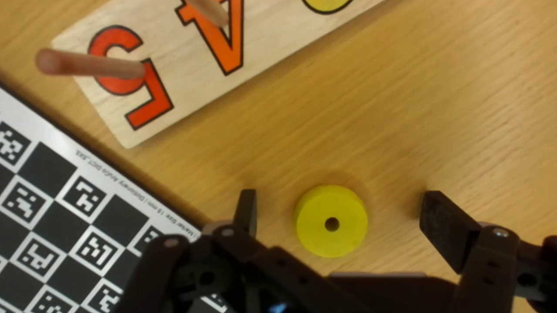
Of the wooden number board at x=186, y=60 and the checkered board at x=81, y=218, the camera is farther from the checkered board.
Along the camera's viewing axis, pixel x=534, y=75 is 145 mm out.
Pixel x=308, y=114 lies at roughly 149 mm from the camera.
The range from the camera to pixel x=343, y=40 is 140 mm.
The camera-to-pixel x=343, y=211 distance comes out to 155 mm.
